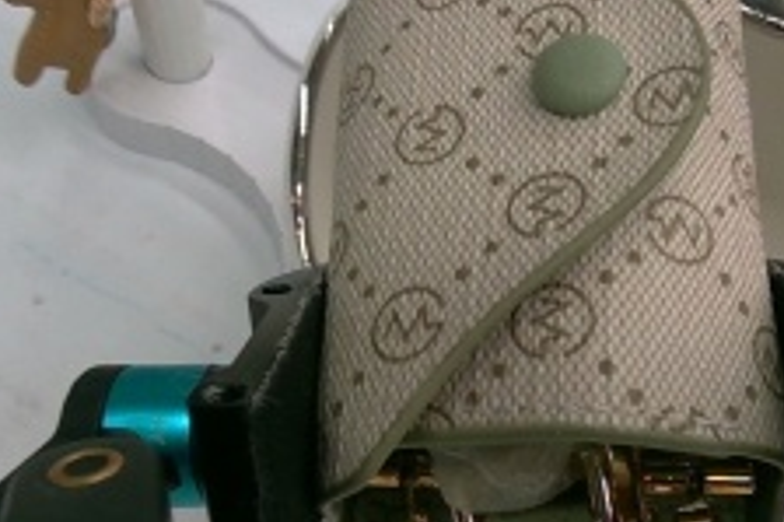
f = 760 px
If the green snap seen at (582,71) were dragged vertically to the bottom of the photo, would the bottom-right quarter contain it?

yes

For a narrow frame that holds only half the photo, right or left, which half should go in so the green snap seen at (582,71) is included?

right

